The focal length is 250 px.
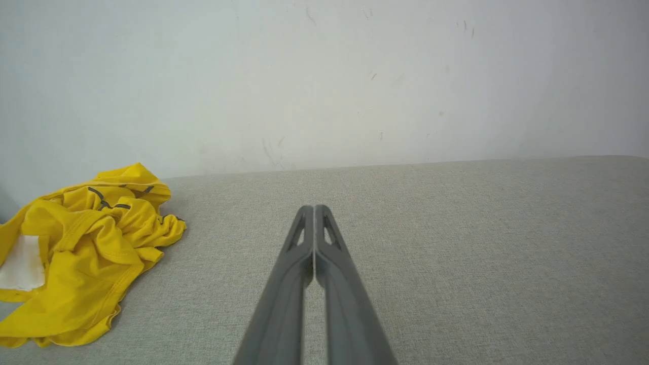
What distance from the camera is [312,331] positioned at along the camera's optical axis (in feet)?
0.672

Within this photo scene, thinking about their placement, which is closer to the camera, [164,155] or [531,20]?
[531,20]

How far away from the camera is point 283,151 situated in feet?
1.954

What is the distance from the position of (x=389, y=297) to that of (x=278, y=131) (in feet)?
1.417

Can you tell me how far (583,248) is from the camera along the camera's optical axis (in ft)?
0.846

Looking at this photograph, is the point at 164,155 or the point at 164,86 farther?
the point at 164,155

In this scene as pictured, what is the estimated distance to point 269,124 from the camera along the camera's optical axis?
557 millimetres

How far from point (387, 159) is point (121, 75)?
0.593m

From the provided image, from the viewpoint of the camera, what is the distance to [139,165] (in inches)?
13.36

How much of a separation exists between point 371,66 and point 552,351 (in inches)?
18.79

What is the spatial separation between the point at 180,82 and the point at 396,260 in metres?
0.513

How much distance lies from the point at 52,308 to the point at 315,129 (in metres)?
0.477

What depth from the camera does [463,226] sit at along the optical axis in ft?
0.961

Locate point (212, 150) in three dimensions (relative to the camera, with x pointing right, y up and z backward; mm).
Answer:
(-258, 60, -588)

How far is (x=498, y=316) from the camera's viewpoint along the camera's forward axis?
205mm

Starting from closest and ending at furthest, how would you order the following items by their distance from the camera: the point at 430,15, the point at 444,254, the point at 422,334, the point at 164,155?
the point at 422,334, the point at 444,254, the point at 430,15, the point at 164,155

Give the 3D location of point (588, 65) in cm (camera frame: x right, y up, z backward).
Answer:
(56.2, 23.5, -49.9)

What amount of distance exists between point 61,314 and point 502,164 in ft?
1.968

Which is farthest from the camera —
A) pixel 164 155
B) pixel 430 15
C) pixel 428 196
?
pixel 164 155

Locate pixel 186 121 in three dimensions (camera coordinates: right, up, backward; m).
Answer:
(-0.297, 0.118, -0.547)

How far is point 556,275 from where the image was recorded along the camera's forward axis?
0.762ft

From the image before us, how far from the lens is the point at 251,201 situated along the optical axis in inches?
14.44

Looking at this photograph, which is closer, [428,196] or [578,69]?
[428,196]
